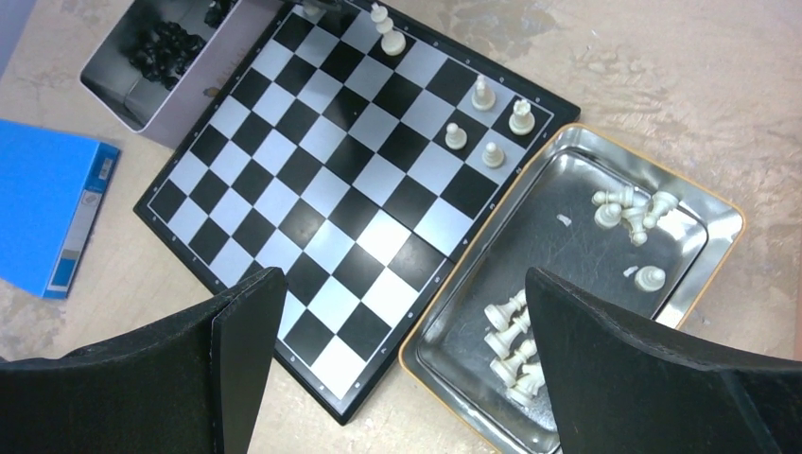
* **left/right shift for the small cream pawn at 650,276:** right 15.8 centimeters
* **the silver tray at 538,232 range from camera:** 29.4 centimeters
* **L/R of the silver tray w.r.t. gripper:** right
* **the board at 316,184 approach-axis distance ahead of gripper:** 15.7 centimeters
